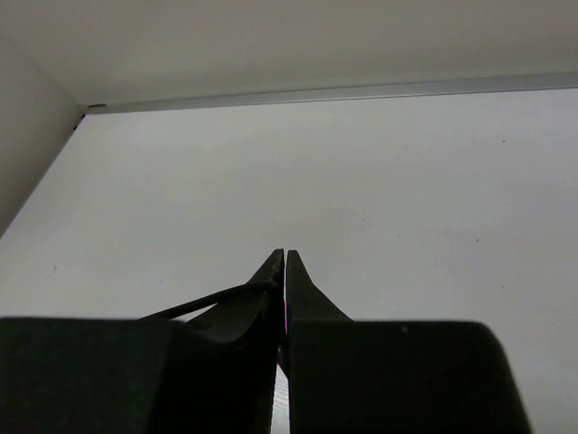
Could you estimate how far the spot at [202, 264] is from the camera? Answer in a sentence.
Along the camera's viewing axis, the spot at [202, 264] is 40.7 cm out.

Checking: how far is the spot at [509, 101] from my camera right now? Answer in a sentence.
The spot at [509, 101] appears at a camera distance of 37.5 cm.

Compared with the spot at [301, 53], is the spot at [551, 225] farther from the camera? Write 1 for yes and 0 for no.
0

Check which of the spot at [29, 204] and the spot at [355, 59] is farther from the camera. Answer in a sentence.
In this photo, of the spot at [29, 204] and the spot at [355, 59], the more distant one is the spot at [29, 204].

